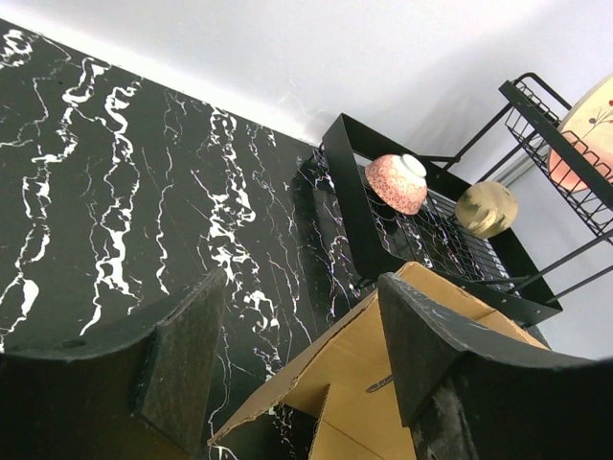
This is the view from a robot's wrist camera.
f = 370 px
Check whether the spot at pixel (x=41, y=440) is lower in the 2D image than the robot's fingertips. Yes.
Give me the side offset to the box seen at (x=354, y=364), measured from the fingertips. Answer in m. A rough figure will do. Should be 0.04 m to the right.
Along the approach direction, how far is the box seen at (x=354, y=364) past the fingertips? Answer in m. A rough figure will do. Approx. 0.02 m.
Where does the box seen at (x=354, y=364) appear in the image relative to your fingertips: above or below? In the image, the box seen at (x=354, y=364) is below the fingertips.
